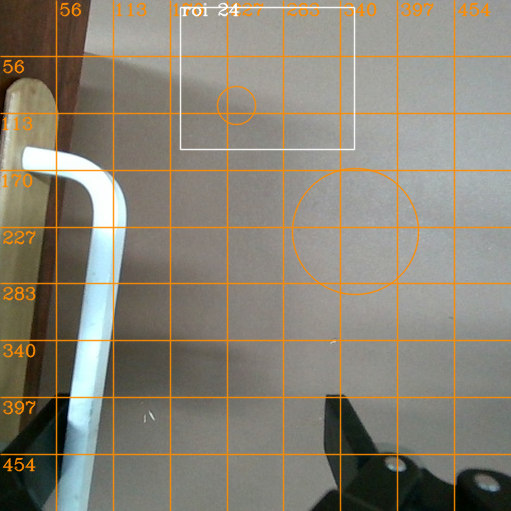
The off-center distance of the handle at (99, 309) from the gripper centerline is 0.029m to the left.
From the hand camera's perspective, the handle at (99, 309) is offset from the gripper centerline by 0.051m up.
